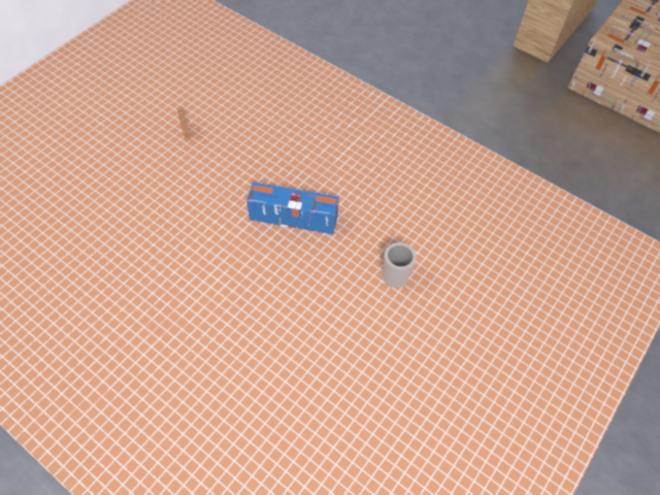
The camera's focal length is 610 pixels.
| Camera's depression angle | 58° |
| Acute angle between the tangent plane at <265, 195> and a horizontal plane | 0° |
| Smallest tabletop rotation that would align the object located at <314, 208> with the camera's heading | 81° |
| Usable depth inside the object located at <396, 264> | 62 mm |
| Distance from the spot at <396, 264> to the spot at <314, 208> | 161 mm |
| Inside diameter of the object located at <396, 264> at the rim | 39 mm |
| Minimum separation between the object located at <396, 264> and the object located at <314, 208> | 103 mm |
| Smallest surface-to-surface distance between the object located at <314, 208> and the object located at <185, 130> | 188 mm |
